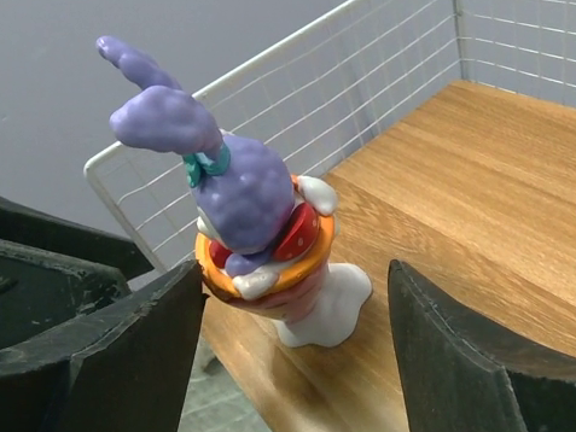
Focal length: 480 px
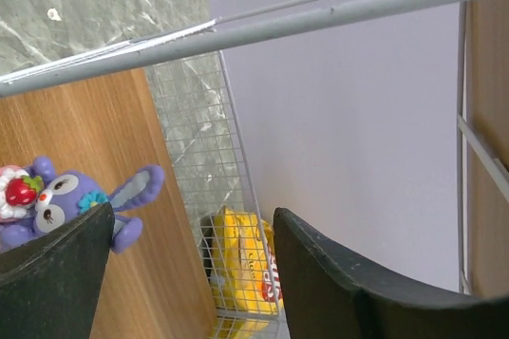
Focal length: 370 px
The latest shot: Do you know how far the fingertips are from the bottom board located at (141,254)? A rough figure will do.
About 0.15 m
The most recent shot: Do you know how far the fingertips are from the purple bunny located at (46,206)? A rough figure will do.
About 0.06 m
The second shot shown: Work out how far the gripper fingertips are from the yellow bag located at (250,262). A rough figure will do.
About 0.31 m
